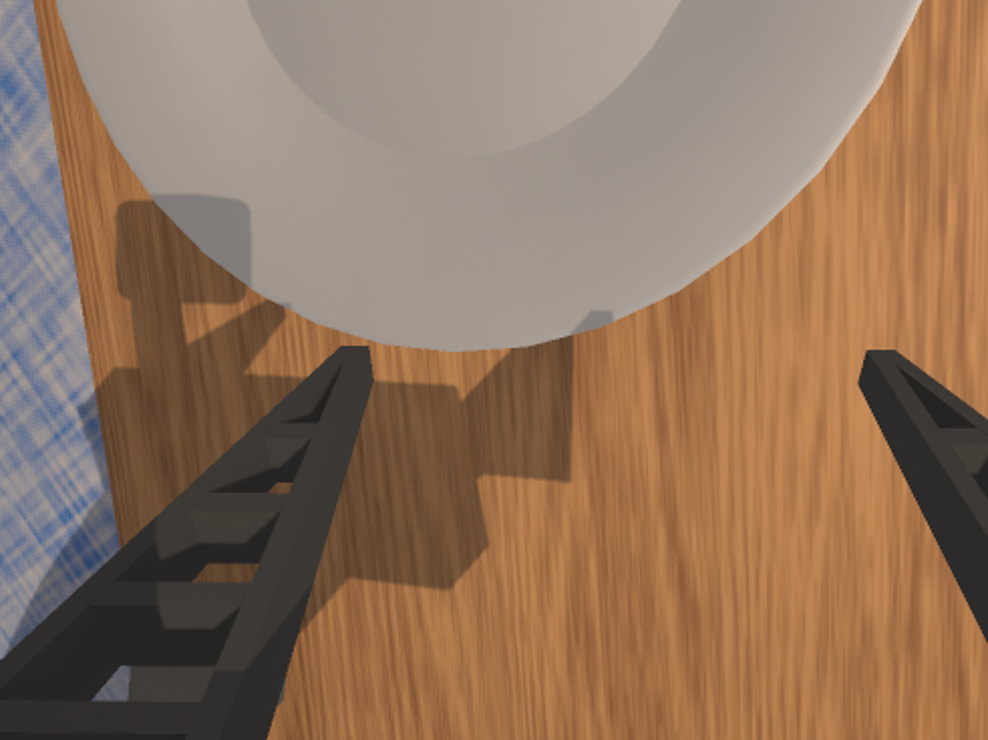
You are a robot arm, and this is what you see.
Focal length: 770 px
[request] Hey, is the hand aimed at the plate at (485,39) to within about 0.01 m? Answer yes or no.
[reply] No
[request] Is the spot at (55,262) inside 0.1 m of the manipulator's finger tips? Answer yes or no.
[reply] No
